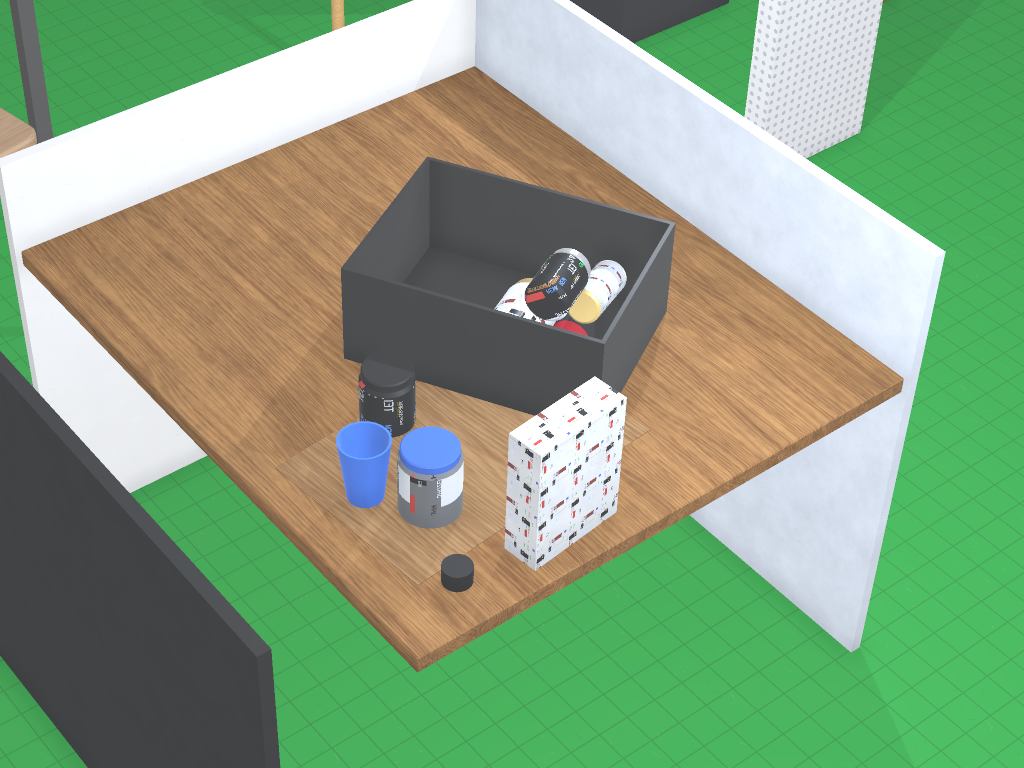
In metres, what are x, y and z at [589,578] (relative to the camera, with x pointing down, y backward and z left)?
(0.336, -3.502, -0.134)

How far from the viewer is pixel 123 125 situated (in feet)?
10.337

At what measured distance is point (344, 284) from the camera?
2.894m

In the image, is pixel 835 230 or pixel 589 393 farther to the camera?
pixel 835 230

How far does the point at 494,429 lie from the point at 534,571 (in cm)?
27.8

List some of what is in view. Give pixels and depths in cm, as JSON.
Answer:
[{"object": "jar", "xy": [558, 284], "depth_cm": 283.5}]

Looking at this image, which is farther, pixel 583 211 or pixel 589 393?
pixel 583 211

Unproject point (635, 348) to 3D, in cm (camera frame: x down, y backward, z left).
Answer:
(-5.2, -296.1, -18.1)

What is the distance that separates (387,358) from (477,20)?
912 mm

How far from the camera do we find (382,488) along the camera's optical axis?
2.750 meters

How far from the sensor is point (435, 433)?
2.706m

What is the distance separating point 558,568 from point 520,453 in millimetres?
201

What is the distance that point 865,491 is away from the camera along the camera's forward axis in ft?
10.438

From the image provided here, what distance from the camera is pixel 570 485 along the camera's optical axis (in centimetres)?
263.7

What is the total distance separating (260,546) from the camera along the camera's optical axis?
3.536m

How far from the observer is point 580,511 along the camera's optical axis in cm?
269.3

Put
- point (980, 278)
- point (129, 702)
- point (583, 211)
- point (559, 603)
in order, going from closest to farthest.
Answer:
point (129, 702)
point (583, 211)
point (559, 603)
point (980, 278)

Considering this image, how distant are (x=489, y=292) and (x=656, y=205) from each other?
1.180ft
